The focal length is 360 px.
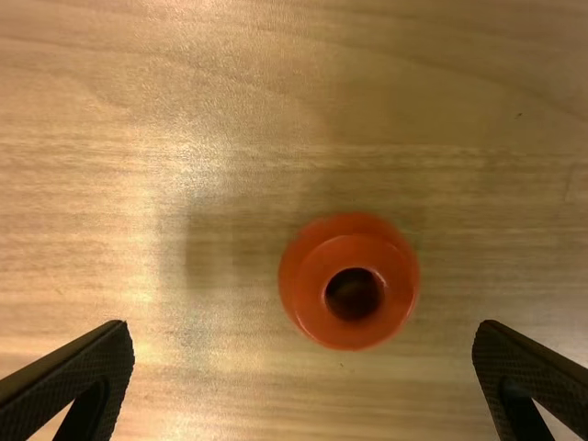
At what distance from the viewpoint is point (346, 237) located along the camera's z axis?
10.1 centimetres

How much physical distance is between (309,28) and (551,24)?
0.074m

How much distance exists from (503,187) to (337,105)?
6.2 cm

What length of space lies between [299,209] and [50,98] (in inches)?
3.28

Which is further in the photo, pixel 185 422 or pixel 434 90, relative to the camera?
pixel 185 422

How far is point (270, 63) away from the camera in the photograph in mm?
107

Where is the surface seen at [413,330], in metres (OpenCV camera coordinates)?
(0.043, 0.041, 0.131)

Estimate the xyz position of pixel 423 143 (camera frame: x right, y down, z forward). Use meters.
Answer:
(0.040, -0.024, 0.115)

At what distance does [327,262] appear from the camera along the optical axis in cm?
10.2

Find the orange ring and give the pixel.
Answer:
(394,292)

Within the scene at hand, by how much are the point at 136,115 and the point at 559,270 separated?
0.503ft

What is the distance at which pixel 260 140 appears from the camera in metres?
0.113

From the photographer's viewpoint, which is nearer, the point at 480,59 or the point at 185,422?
the point at 480,59

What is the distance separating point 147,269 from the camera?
0.399ft

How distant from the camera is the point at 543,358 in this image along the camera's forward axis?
0.066 m

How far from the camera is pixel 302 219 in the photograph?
4.70 inches

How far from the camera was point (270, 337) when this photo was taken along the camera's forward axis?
5.11 inches
